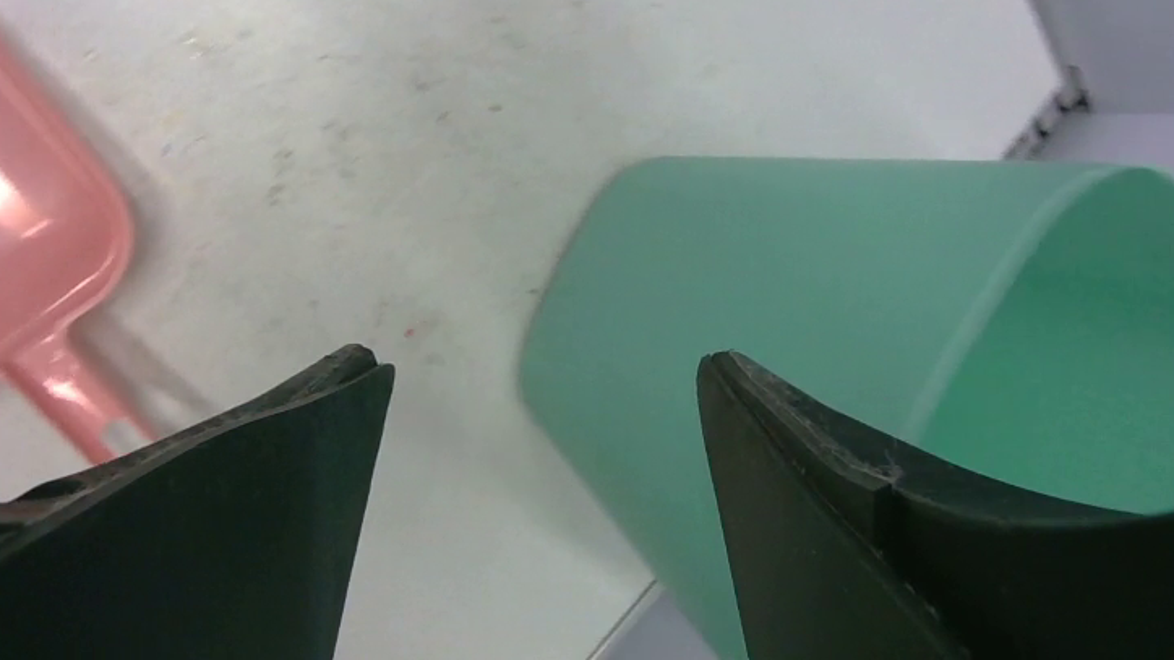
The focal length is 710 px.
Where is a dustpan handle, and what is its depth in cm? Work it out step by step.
Location: (51, 375)
Endpoints: (54, 424), (103, 380)
Span in pixels = sqrt((103 - 54)^2 + (424 - 380)^2) = 66 px
Actual span ≈ 2.7 cm
Depth = focal length * actual span / span in pixels = 710 * 2.7 / 66 = 29.0 cm
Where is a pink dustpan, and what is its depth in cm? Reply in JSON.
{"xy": [2, 231], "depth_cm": 30.6}
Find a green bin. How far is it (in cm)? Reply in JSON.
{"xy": [1058, 307], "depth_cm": 32.7}
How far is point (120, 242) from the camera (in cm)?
32.3
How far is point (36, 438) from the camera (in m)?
0.328
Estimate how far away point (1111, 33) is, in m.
0.537
